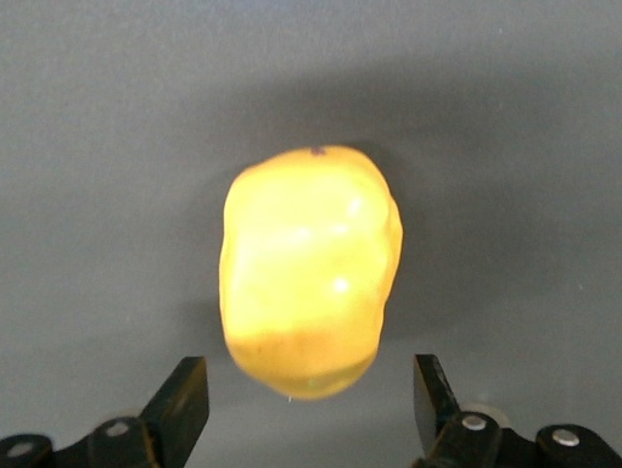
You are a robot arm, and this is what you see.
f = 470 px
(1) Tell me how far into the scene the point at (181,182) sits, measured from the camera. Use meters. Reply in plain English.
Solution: The point at (181,182) is at a depth of 0.180 meters.
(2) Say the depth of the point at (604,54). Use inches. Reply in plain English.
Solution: The point at (604,54) lies at roughly 6.4 inches from the camera.
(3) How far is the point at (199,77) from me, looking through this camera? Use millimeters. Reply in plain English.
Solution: Measured from the camera, the point at (199,77) is 164 millimeters away.
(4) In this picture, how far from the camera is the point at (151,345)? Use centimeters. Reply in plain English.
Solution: The depth of the point at (151,345) is 20.8 centimeters.
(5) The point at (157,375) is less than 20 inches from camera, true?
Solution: yes
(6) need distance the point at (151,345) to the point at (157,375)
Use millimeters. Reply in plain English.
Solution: The distance of the point at (151,345) from the point at (157,375) is about 16 millimeters.
